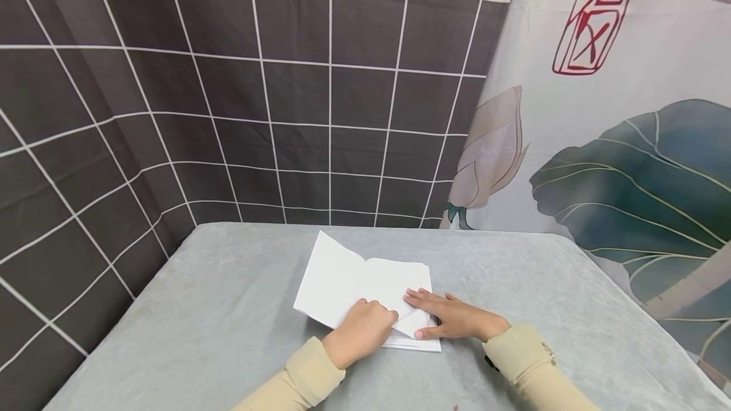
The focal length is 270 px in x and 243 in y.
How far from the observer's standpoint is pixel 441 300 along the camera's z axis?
49.2cm

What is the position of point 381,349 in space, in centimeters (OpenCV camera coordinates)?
(3.4, 27.2, 45.7)

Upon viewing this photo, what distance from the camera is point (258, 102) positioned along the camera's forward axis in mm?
537

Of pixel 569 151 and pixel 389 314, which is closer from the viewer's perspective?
pixel 389 314

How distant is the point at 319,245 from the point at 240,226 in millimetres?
298

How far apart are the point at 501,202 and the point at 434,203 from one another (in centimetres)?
17.1

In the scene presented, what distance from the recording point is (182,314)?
49.7 cm

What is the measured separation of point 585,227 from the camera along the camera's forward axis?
0.689 meters

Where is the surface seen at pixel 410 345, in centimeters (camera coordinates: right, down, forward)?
(8.3, 26.6, 45.9)

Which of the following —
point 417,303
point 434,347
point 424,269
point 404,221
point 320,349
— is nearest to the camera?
point 320,349

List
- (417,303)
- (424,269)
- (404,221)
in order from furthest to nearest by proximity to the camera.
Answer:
(404,221)
(424,269)
(417,303)

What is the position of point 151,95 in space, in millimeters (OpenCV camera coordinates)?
(-417, -242, 531)

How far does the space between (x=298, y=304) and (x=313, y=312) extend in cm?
2.7

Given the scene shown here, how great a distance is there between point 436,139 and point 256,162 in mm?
415

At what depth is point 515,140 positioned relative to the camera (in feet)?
1.993

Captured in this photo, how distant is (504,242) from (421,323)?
369mm

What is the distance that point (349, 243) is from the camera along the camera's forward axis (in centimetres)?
68.1

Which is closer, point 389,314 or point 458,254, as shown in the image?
point 389,314

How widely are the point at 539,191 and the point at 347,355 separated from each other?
63.0cm

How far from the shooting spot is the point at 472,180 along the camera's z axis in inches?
25.72

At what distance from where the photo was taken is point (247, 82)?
0.515 metres

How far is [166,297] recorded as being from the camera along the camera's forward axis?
52.7cm

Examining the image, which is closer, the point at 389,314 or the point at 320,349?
the point at 320,349
